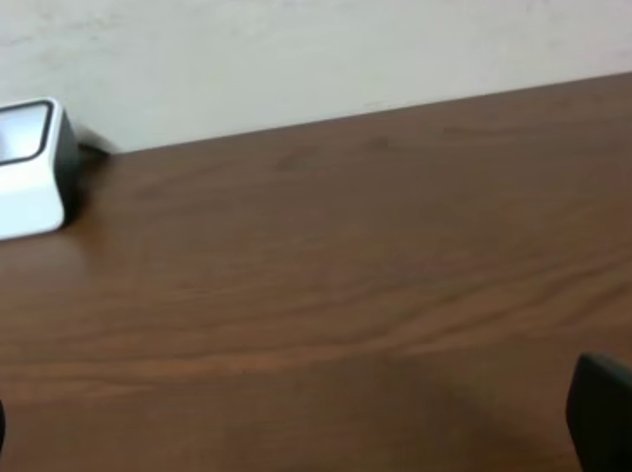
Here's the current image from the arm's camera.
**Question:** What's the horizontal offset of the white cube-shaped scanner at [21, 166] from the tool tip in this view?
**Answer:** I'd say 0.213m to the left.

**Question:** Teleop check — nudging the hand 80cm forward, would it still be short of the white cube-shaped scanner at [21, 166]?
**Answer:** no

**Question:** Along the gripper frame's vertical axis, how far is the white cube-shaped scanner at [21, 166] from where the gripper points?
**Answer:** You'd move 0.091m down.

